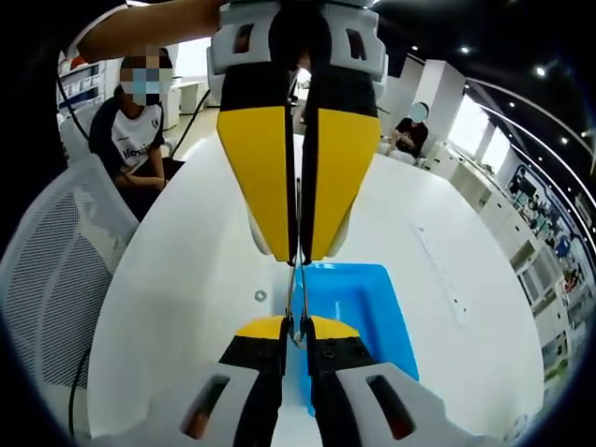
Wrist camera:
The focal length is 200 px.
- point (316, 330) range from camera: 86 millimeters
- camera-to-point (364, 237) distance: 360 millimeters
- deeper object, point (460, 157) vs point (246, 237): point (460, 157)
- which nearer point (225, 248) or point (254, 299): point (254, 299)
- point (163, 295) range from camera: 199 millimeters
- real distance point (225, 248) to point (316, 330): 224 millimeters
